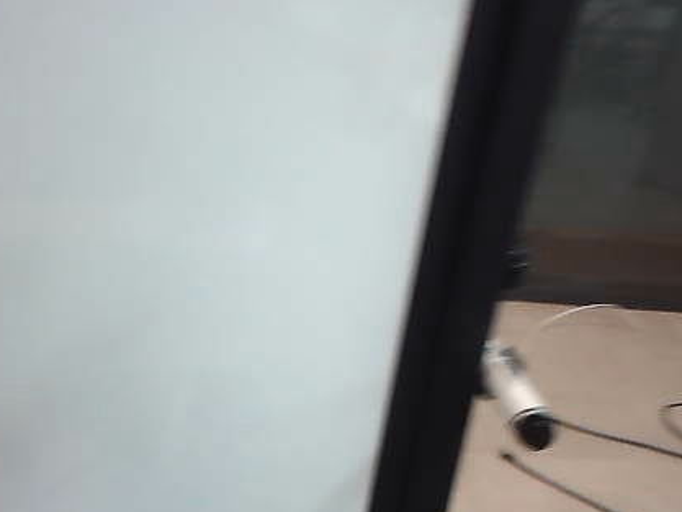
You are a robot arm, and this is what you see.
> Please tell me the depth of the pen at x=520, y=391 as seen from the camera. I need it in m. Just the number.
0.296
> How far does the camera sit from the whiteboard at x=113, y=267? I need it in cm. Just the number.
29.3
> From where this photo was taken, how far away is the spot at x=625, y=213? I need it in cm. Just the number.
250.1
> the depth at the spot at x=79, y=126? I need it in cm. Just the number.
27.3
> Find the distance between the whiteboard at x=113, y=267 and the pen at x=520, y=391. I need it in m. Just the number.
0.169
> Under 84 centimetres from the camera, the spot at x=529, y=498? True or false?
False
